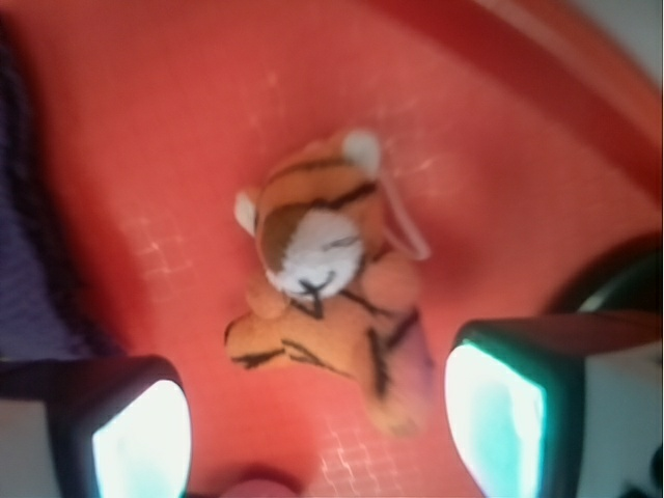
Relative to the camera, the point at [195, 384] is deeper than the point at [230, 90] by 2.6 cm.
The camera sees the point at [589, 129] at a depth of 8.1 cm.
The camera is separated from the point at [414, 299] by 6.6 cm.
